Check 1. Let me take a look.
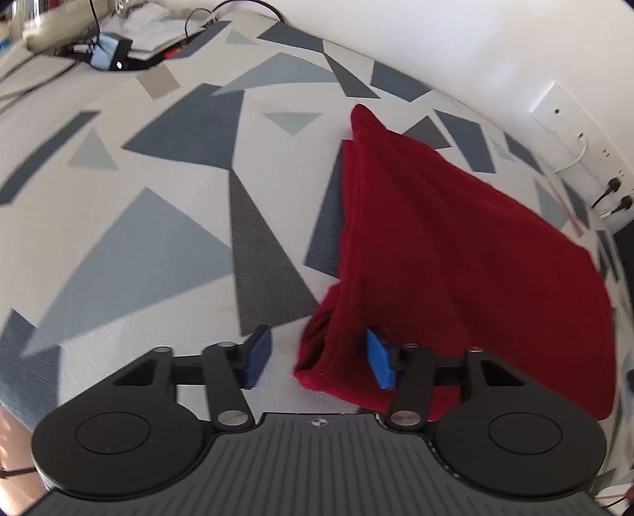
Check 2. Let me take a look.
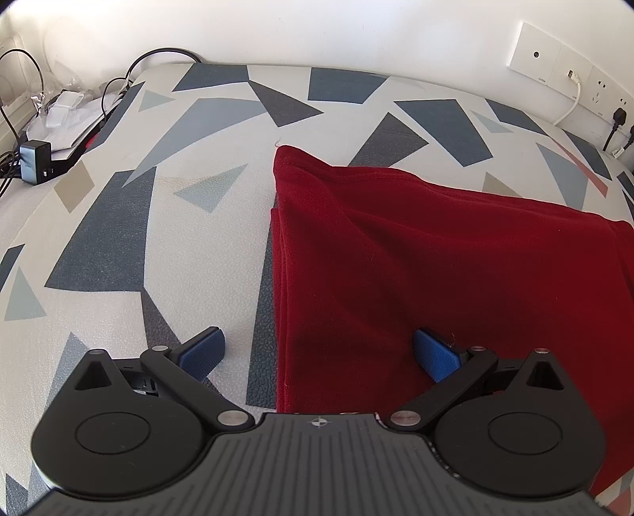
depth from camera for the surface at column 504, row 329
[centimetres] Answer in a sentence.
In camera coordinates, the surface at column 504, row 329 has a depth of 14.9 cm.
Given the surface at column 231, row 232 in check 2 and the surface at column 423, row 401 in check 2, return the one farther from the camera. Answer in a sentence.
Of the surface at column 231, row 232 in check 2 and the surface at column 423, row 401 in check 2, the more remote from the camera is the surface at column 231, row 232 in check 2.
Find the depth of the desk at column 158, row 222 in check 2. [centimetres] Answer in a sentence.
The camera sees the desk at column 158, row 222 in check 2 at a depth of 19.6 cm.
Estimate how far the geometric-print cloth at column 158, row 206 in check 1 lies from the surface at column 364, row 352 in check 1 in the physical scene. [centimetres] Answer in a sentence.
distance from the surface at column 364, row 352 in check 1 to the geometric-print cloth at column 158, row 206 in check 1 is roughly 16.8 cm
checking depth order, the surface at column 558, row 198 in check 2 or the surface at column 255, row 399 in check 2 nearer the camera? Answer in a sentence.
Between the surface at column 558, row 198 in check 2 and the surface at column 255, row 399 in check 2, the one closer to the camera is the surface at column 255, row 399 in check 2.
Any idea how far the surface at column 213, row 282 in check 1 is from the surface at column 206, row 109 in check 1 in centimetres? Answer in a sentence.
The surface at column 206, row 109 in check 1 lies at a distance from the surface at column 213, row 282 in check 1 of about 18.7 cm.
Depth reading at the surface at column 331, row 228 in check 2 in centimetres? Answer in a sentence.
The photo places the surface at column 331, row 228 in check 2 at a depth of 16.2 cm.
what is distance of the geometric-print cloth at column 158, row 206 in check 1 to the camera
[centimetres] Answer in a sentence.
The geometric-print cloth at column 158, row 206 in check 1 lies at roughly 18.9 cm from the camera.
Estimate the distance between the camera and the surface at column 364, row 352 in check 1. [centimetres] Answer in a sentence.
The photo places the surface at column 364, row 352 in check 1 at a depth of 14.7 cm.
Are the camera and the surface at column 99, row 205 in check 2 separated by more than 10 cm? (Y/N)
Y
